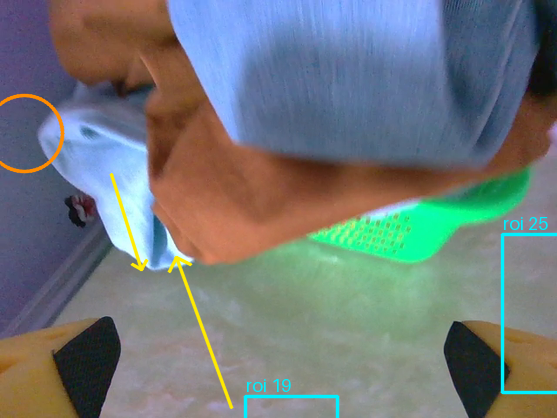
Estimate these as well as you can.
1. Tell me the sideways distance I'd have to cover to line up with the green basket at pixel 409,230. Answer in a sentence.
To be in line with the green basket at pixel 409,230, the fingertips should slide 9.2 centimeters to the right.
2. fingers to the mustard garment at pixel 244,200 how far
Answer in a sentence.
The distance separating the mustard garment at pixel 244,200 from the fingertips is 10.3 centimeters.
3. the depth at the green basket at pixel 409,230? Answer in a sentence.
Along the camera's viewing axis, the green basket at pixel 409,230 is 25.0 centimeters out.
